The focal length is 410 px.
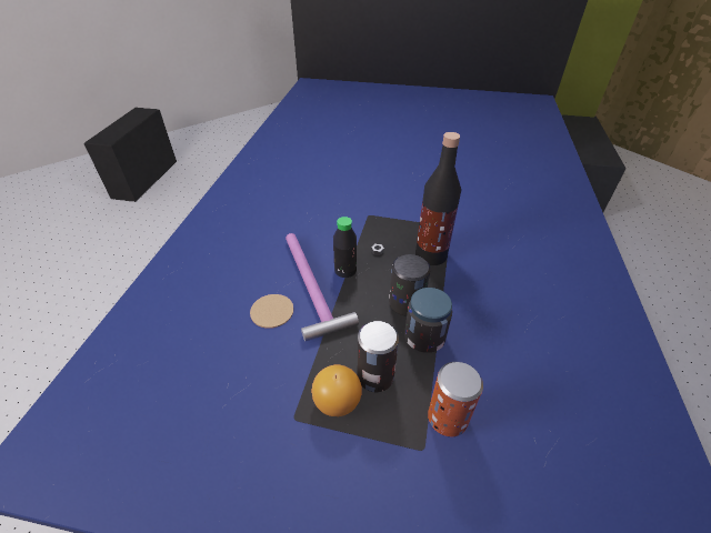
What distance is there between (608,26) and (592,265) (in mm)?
1795

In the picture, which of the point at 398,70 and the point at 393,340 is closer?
the point at 393,340

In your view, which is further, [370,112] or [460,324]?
[370,112]

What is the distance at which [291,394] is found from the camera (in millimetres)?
710

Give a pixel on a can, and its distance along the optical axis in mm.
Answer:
[407, 281], 766 mm

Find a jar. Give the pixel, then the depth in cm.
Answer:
[428,320], 70.7 cm

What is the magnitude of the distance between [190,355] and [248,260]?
0.892 ft

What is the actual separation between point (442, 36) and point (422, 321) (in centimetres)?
138.6

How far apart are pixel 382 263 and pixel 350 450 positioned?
43.5 cm

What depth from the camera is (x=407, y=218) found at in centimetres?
108.2

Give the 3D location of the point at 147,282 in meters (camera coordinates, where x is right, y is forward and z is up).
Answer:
(-0.463, 0.906, -0.036)

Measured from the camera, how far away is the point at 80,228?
2085 mm

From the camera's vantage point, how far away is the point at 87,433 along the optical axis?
65.9cm

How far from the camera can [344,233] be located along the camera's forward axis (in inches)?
33.20

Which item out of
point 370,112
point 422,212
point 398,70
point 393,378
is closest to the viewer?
point 393,378

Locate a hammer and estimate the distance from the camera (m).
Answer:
(318, 299), 0.837 m

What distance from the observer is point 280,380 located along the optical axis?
2.396 feet

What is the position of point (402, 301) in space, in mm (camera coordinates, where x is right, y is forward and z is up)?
(93, 806, -69)

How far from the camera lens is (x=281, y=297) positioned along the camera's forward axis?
34.27 inches

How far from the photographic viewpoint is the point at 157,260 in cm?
95.9

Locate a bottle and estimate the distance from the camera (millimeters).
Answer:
(344, 249), 860 millimeters
